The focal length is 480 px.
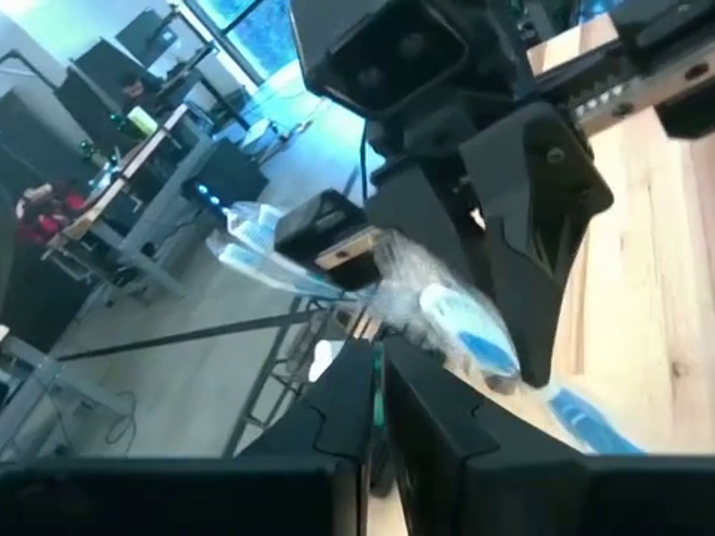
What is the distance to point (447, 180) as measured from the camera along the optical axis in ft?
0.60

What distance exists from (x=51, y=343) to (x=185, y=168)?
2000mm

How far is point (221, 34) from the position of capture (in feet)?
15.46

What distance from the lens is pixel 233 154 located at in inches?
141.70

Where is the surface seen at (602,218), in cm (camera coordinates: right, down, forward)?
(20.2, -4.1, 40.7)

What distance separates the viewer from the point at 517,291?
14.3 centimetres

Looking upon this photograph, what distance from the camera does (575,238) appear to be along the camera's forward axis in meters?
0.17

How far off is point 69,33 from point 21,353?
301.1cm

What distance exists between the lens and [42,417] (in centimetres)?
285.3

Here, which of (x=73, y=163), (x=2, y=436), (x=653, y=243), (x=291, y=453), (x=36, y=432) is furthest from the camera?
(x=73, y=163)

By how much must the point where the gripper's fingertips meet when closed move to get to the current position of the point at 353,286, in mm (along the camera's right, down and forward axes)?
(-7, -11, 124)

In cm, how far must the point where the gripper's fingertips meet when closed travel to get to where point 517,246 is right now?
6.2

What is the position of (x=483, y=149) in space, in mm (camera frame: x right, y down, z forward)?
(39, -37, 154)

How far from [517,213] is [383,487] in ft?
0.91

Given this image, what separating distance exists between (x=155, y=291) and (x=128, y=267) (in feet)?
1.41

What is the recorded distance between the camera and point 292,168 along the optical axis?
3.65 meters

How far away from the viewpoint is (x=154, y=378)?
2.81m

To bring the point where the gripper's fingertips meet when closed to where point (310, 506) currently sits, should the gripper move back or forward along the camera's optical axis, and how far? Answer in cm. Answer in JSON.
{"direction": "back", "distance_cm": 7.5}

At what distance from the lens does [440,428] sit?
67 mm

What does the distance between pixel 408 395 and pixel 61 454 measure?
139.19 inches

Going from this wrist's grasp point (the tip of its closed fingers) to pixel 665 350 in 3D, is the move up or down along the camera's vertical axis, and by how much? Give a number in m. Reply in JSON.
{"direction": "down", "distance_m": 0.031}

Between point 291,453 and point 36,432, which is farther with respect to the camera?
point 36,432

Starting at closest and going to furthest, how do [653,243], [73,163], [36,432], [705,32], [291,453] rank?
[291,453] → [705,32] → [653,243] → [36,432] → [73,163]

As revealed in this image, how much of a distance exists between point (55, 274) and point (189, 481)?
490.5cm

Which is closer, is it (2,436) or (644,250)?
(644,250)

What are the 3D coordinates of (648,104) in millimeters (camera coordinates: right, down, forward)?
(94, -52, 159)

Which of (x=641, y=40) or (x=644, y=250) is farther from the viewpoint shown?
(x=644, y=250)
